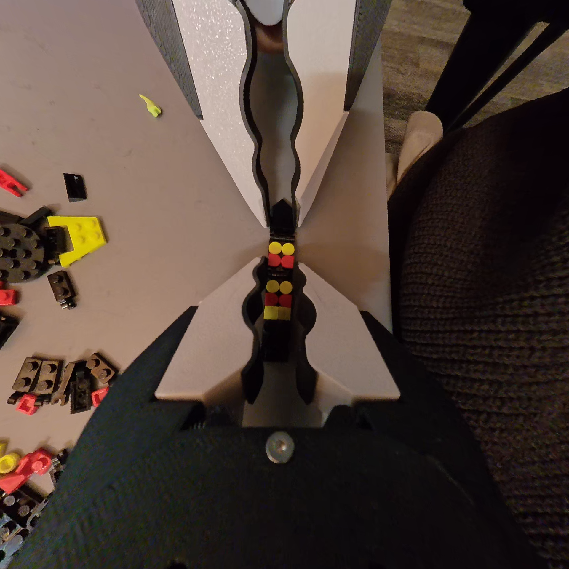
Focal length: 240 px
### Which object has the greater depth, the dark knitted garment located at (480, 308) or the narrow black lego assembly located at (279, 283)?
narrow black lego assembly

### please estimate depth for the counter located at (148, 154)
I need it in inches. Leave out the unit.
6.1

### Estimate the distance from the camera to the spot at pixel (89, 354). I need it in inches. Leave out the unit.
5.2

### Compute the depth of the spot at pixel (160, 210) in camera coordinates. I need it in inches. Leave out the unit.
5.9

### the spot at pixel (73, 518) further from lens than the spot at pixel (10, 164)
No

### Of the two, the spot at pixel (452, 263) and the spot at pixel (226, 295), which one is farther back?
spot at pixel (452, 263)

